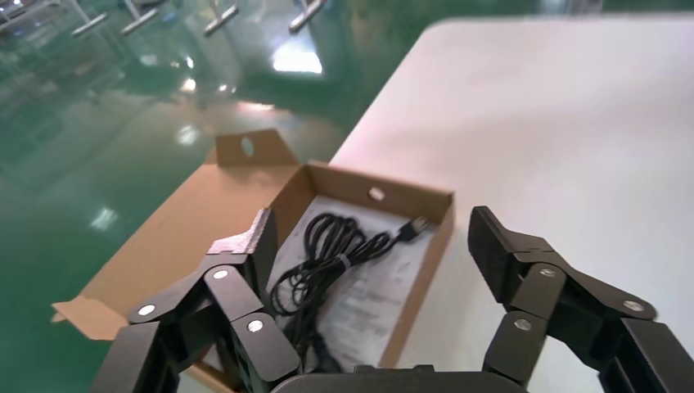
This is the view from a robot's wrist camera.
How far away from the viewer does the spot at pixel [643, 343] sit? [cm] Number only.
=> 8.5
How far away from the viewer does the spot at pixel [533, 97] sit? [cm] Number only.
=> 48.6
How far away from the viewer does the spot at pixel [569, 237] sit? [cm] Number only.
=> 33.8
